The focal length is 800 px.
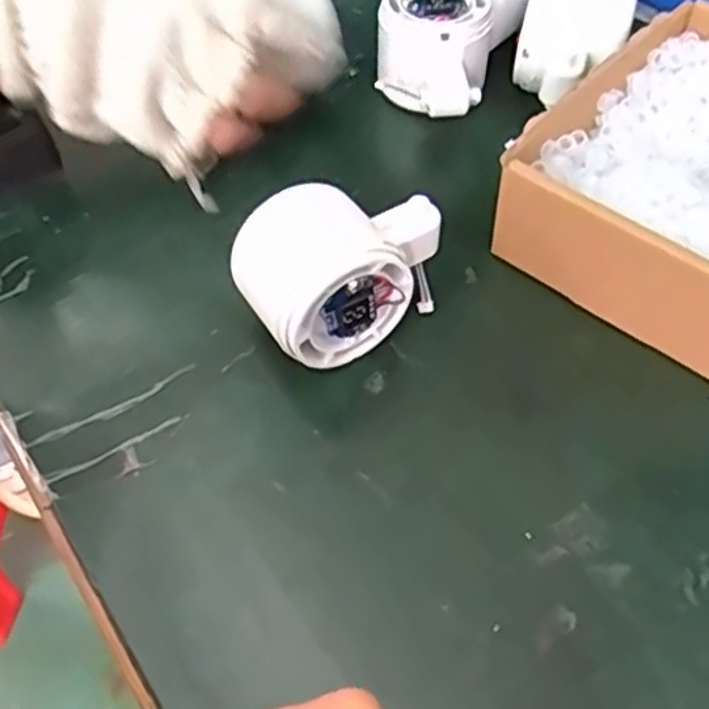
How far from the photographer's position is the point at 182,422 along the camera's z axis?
31.2 cm

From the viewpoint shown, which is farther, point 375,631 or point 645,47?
point 645,47

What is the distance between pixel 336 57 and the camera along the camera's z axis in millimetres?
395

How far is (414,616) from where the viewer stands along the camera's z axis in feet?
0.875

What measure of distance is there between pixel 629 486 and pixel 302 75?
0.234 metres

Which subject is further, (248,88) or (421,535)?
(248,88)

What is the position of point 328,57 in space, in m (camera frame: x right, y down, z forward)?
(-0.013, -0.145, 0.389)

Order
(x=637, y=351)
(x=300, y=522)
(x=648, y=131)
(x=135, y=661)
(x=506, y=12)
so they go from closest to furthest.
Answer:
(x=135, y=661), (x=300, y=522), (x=637, y=351), (x=648, y=131), (x=506, y=12)

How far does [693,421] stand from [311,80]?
9.08 inches

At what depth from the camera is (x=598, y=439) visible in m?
0.311

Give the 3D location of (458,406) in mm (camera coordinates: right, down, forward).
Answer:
(41, 21, 320)

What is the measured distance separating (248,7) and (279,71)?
0.099 ft

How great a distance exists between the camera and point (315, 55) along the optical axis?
379mm

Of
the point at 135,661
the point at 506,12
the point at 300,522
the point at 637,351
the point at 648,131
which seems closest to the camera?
the point at 135,661

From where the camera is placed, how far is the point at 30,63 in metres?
0.353

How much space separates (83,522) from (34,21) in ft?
0.719

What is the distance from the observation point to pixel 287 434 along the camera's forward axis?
1.016ft

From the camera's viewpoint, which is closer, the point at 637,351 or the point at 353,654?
the point at 353,654

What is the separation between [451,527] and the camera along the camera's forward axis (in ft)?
0.943

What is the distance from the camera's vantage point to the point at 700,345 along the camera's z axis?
0.320m

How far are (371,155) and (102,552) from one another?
0.837ft

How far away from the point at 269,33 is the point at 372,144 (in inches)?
3.76

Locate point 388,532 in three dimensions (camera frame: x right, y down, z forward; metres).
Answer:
(0.012, 0.063, 0.285)
